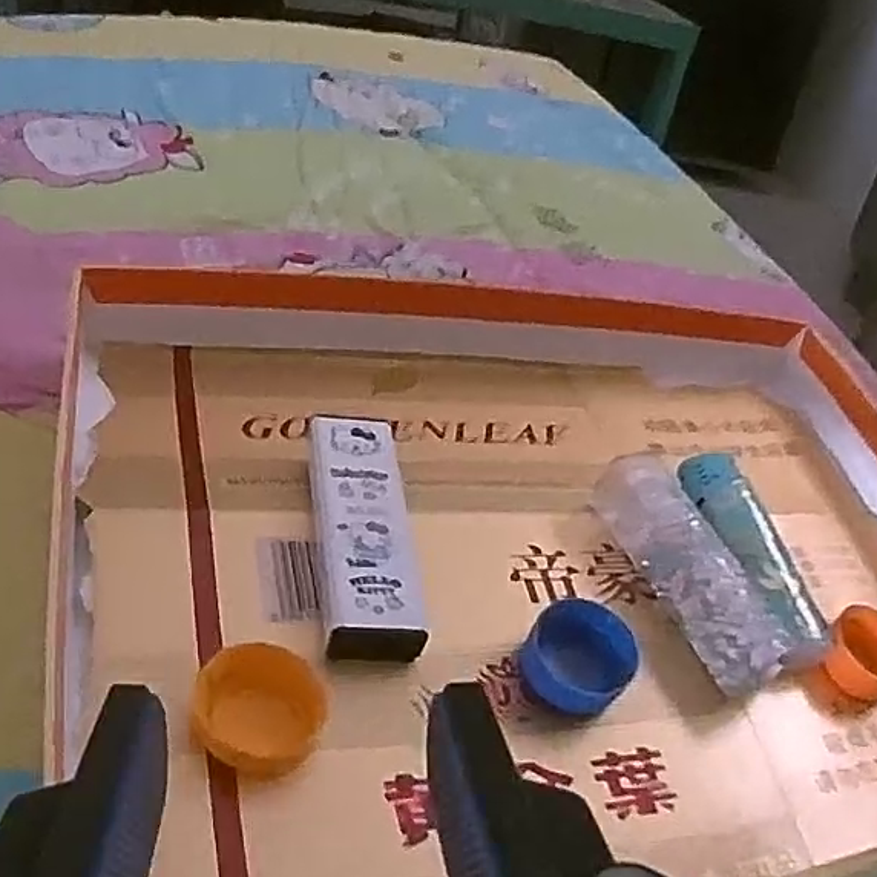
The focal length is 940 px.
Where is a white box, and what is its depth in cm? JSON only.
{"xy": [370, 540], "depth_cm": 24.6}
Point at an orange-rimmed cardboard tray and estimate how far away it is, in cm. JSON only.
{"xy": [147, 290], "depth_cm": 30.8}
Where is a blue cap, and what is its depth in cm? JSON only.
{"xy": [577, 658], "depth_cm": 23.9}
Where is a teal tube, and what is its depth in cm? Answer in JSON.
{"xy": [753, 540], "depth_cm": 27.2}
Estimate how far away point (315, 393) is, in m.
0.317
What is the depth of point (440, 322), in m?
0.334
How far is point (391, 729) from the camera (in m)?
0.221
